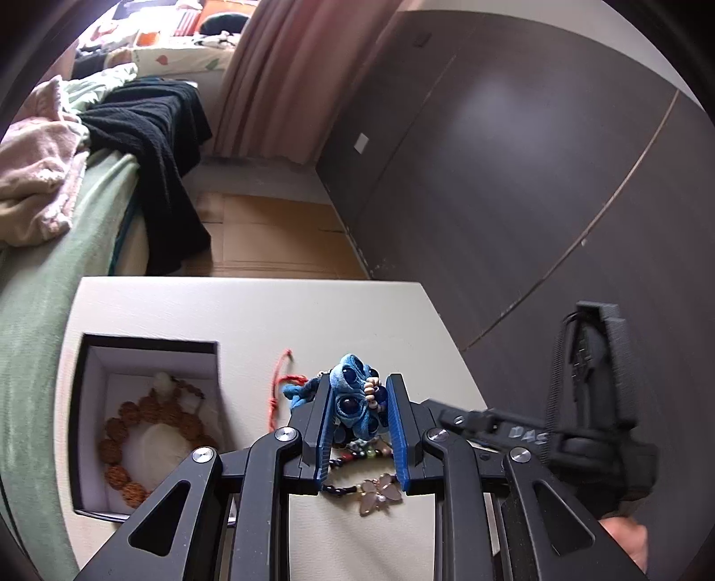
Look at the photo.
Tell me the distance from the camera to the surface at (245, 137). (in centimeters) Answer in JSON.
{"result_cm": 112}
Tell me the distance from the camera to the surface at (495, 355). (in centimeters) Answer in JSON.
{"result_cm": 63}
Based on this photo, what's the distance between the surface at (245, 137) and the surface at (296, 203) in centimeters? Answer in JSON.
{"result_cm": 49}
What's the additional depth of the surface at (356, 245) compared with the surface at (586, 220) in centimeters? Answer in JSON.
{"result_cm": 75}
Measured from the camera, is the surface at (262, 225) farther than the surface at (516, 200)? Answer in JSON.
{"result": true}
What distance separates the surface at (296, 203) from the camera in centimeters? Answer in JSON.
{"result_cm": 121}
Now find how far the surface at (495, 355) is from the surface at (262, 225). (in centimeters) Answer in JSON.
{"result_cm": 94}
